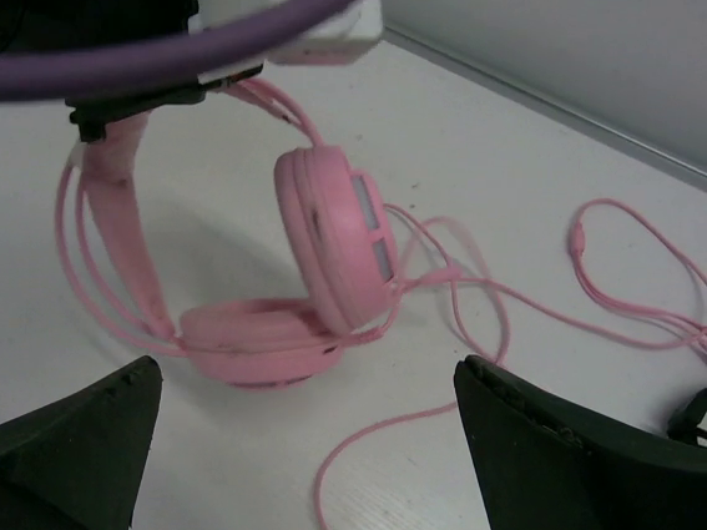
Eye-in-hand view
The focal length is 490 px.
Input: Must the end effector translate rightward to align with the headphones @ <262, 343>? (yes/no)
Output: No.
